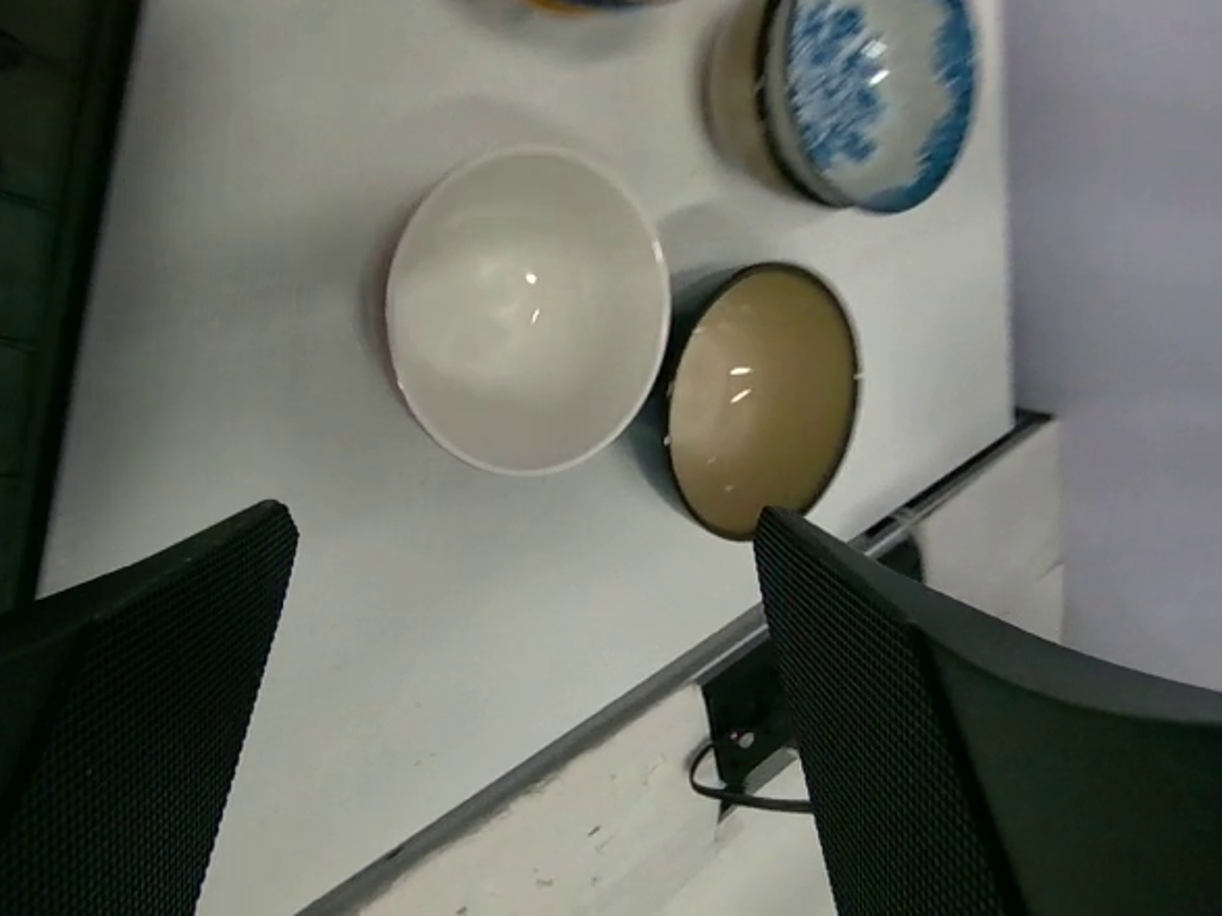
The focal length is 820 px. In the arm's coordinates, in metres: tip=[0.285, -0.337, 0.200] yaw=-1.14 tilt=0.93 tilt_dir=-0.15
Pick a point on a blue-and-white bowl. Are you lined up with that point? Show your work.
Blue-and-white bowl: at (869, 78)
Spot straight below the gripper: (242, 408)
Error right in the picture ≈ 0.283 m
Error up in the picture ≈ 0.148 m
Picture right, in the arm's axes = (cos(yaw), sin(yaw)) = (cos(-1.14), sin(-1.14)) = (0.418, -0.909)
Picture up, in the arm's axes = (-sin(yaw), cos(yaw)) = (0.909, 0.418)
Move = error right · picture right + error up · picture up = 0.283 · (0.418, -0.909) + 0.148 · (0.909, 0.418) = (0.253, -0.195) m
New position = tip + move = (0.285, -0.337) + (0.253, -0.195) = (0.538, -0.532) m
Length of the move = √(0.253² + (-0.195)²) = 0.319 m
Lined up (within 0.02 m)? 0.319 ≥ 0.02, so no
